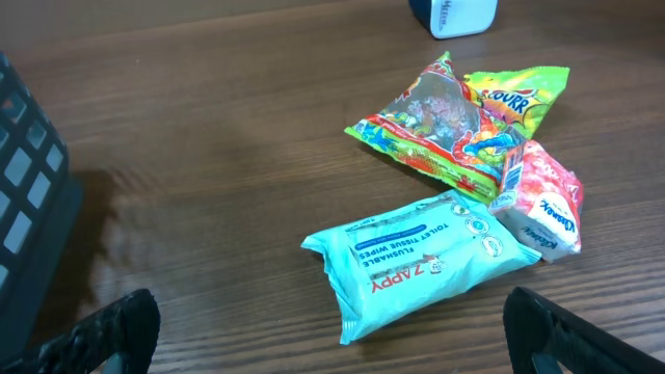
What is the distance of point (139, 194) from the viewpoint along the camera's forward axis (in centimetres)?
30.3

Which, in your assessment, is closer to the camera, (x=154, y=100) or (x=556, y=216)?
(x=556, y=216)

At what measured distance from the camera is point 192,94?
1.324 feet

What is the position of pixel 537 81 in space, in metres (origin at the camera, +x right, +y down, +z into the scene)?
(0.185, -0.096, 0.302)

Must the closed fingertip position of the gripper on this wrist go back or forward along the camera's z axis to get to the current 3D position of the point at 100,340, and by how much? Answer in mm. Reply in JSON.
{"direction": "back", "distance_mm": 25}

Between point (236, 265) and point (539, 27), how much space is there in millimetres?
487

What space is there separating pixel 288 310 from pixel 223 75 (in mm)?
319

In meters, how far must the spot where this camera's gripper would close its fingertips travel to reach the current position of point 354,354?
0.13

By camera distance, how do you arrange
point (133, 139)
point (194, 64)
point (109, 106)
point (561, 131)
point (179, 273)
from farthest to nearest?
point (194, 64), point (109, 106), point (133, 139), point (561, 131), point (179, 273)

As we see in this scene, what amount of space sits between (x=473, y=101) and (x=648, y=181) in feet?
0.50

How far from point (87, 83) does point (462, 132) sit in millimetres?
466

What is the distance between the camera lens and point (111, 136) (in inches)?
14.19

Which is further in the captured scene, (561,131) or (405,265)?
(561,131)

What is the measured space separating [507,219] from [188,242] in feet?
0.77

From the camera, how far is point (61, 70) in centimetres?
46.5

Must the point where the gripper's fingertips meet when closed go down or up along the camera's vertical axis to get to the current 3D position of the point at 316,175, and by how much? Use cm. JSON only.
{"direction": "up", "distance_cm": 4.5}

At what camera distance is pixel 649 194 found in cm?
26.3

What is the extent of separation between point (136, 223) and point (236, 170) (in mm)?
94

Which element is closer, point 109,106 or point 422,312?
point 422,312

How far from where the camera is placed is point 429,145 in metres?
0.28

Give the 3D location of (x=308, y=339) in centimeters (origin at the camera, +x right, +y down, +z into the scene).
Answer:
(-1.6, 9.5, 21.1)

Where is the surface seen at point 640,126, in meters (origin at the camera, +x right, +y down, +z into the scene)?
(0.289, -0.058, 0.313)

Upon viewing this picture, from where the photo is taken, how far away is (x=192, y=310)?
0.752 ft

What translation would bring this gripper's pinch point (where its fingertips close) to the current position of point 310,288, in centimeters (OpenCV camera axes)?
(-1.5, 3.6, 13.8)

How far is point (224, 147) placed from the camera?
13.22 inches

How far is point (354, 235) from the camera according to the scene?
222 millimetres

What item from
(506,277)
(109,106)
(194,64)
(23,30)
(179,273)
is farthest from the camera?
(23,30)
